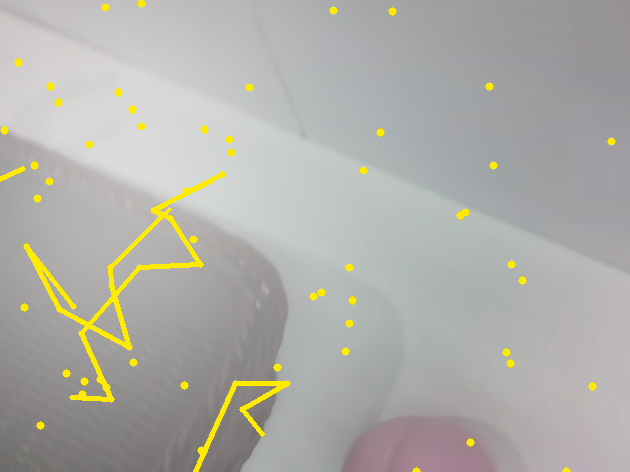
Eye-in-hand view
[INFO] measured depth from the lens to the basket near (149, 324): 0.370m
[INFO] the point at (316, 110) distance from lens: 0.404m
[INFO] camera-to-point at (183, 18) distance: 0.404m
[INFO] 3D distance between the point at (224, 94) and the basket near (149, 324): 0.189m
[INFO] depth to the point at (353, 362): 0.355m
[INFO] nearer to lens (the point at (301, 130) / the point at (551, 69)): the point at (551, 69)
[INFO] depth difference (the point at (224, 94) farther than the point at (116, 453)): 0.125m
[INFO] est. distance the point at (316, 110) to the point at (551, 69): 0.168m
